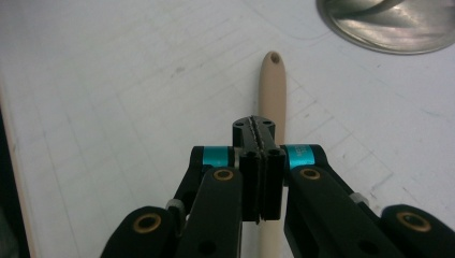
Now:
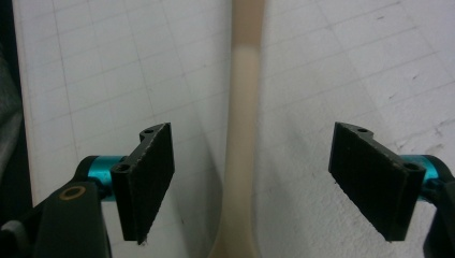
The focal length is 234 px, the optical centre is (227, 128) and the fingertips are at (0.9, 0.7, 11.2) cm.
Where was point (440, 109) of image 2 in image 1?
[368, 176]
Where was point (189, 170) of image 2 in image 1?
out of view
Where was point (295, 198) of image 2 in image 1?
out of view
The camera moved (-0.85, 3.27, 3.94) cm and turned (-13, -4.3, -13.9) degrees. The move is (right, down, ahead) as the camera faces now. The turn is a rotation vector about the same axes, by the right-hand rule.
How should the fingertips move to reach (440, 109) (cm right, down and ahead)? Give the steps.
Match in image 1: (368, 176)
Lens distortion: small
With the camera's turn undone = (368, 176) rotated by (13, 4.3, 13.9) degrees = (377, 158)
Parallax in x = 377 - 440 = -63 px
Pixels from centre = 377 - 227 = 150 px
Depth = (focal length * move right - pixels from centre * move ahead) / parallax = (234 * (-0.85) - 150 * 3.94) / (-63) = (-198.9 - 591) / (-63) = -789.9 / (-63) = 12.5 cm
Right of the camera = (x - centre x) * depth / focal length = (440 - 227) * 12.5 / 234 = 11.4 cm
Down from the camera = (y - centre y) * depth / focal length = (109 - 128) * 12.5 / 234 = -1.0 cm
From the fingertips = (right, down, depth) - fingertips = (11.4, -1.0, 12.5) - (0.9, 0.7, 11.2) = (10.5, -1.7, 1.3) cm
Between the fingers? no
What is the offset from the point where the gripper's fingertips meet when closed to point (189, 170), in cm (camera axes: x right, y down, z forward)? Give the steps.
Match in image 1: out of view, so can't triangulate
Estimated depth ≈ 12.5 cm
Right of the camera = (x - centre x) * depth / focal length = (189 - 227) * 12.5 / 234 = -2.0 cm
Down from the camera = (y - centre y) * depth / focal length = (170 - 128) * 12.5 / 234 = 2.2 cm
From the fingertips = (right, down, depth) - fingertips = (-2.0, 2.2, 12.5) - (0.9, 0.7, 11.2) = (-2.9, 1.5, 1.3) cm
Between the fingers? no
